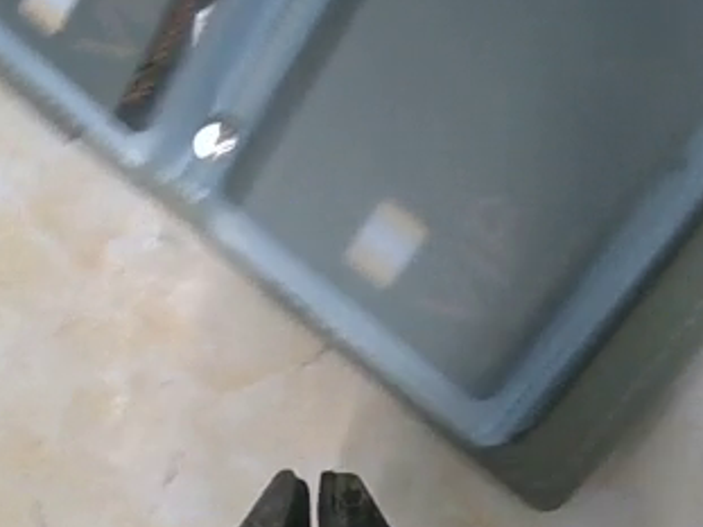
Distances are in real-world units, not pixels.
From the point at (154,1) to the point at (62,59) it is 0.02 m.
Relative to the camera, the point at (62,59) sits at a depth of 0.16 m.
In the comparison between the point at (480,96) and the point at (62,39), the closer to the camera is the point at (480,96).
Of the point at (487,496) and the point at (100,523), the more remote from the camera is the point at (100,523).
The z-distance from the camera to the point at (154,1) is 0.15 m.
The range from the camera to the point at (686,166) is 0.13 m.
